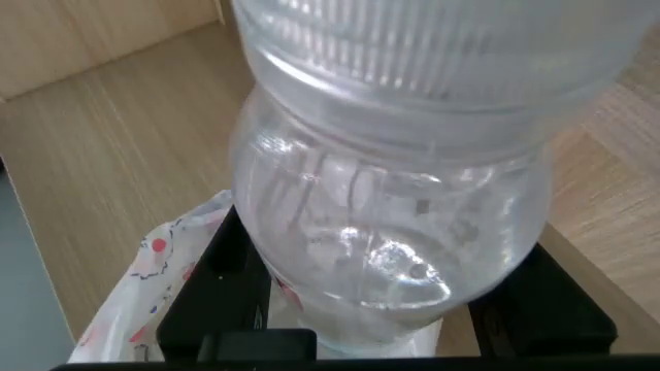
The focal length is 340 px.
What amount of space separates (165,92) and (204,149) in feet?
0.373

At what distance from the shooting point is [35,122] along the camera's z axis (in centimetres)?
41.1

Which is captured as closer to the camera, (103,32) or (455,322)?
(455,322)

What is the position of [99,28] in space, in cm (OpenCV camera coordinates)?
(-30.4, -20.7, 43.6)

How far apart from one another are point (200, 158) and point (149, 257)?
160 mm

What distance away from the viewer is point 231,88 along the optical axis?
456mm

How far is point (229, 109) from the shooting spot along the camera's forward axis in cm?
43.9

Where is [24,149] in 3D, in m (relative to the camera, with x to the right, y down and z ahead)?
(-0.361, -0.042, 0.391)

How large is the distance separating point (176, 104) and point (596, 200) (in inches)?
19.22

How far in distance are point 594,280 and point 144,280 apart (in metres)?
0.445

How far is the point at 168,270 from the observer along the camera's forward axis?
0.281m

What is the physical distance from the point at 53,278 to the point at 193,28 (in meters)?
0.384

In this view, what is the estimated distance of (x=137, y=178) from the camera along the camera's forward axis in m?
0.382

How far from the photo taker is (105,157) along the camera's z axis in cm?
39.3

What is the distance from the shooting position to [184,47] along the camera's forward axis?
1.601ft

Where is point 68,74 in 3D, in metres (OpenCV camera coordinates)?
(-0.356, -0.151, 0.452)

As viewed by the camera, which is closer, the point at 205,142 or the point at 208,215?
the point at 208,215

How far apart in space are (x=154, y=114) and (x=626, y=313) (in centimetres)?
58.4

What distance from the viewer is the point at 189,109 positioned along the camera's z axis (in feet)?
1.426

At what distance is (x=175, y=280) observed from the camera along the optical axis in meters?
0.281

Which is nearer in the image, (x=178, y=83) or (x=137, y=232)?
(x=137, y=232)
